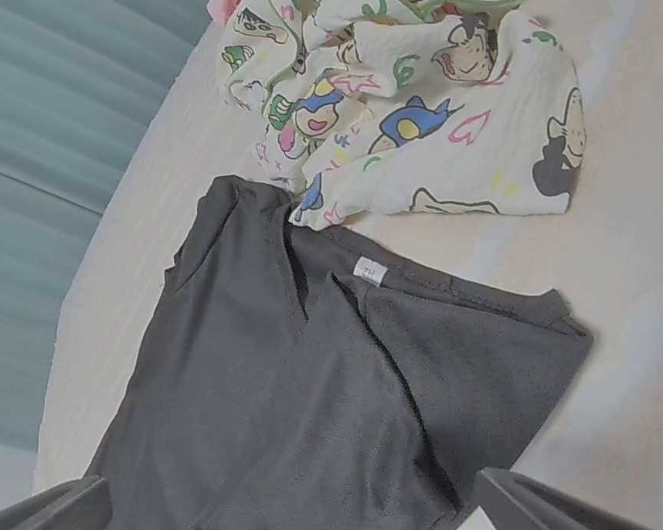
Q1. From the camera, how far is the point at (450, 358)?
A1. 15.4 cm

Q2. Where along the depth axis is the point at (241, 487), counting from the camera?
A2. 20.7 cm

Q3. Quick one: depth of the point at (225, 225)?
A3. 35.9 cm

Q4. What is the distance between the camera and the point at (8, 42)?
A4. 105.7 cm

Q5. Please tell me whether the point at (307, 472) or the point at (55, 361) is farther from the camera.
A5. the point at (55, 361)

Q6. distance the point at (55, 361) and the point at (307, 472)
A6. 116.8 cm

